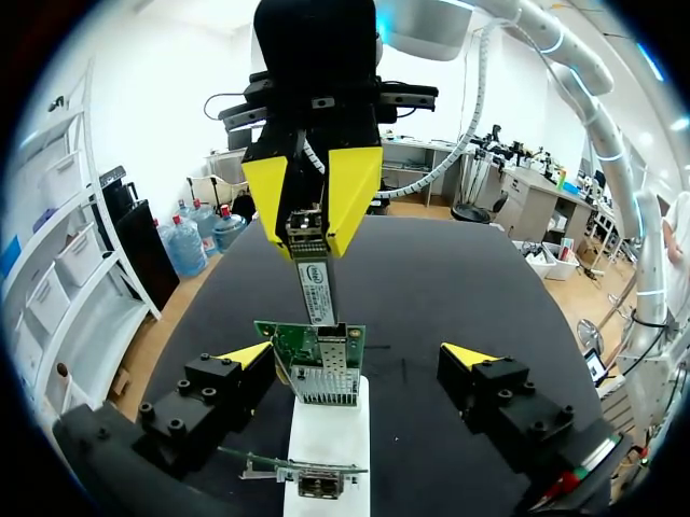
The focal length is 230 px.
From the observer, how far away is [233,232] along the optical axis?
53.20 inches

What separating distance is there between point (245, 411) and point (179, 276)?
1.94m

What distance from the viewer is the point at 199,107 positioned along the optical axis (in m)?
1.62

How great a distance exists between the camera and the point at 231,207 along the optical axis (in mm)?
1730

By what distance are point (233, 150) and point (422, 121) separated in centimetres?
223.7

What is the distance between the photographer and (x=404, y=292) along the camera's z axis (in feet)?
1.17

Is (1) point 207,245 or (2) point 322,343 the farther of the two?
(1) point 207,245

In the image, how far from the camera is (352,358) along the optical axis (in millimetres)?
139

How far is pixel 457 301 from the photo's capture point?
0.34 m

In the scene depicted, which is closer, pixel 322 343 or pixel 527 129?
pixel 322 343

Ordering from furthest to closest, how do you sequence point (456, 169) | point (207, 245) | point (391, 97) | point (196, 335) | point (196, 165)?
point (456, 169) → point (196, 165) → point (207, 245) → point (196, 335) → point (391, 97)

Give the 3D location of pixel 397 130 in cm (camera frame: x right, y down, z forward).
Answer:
(50.5, -161.7, 239.7)

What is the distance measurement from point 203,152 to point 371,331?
2.75 m

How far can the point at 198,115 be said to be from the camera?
1.66 metres

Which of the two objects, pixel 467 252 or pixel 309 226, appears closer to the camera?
pixel 309 226

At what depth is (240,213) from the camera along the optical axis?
179.6cm

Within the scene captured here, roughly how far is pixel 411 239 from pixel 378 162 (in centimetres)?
39.5

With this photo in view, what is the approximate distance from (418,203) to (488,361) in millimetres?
2834

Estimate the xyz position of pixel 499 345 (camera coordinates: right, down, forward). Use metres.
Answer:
(0.209, 0.119, 0.266)

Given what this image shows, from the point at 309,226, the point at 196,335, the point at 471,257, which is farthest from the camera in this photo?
the point at 471,257

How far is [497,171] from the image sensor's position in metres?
1.69

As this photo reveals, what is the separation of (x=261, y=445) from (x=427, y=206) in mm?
2787

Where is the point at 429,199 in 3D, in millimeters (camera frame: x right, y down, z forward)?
(906, -781, 2609)
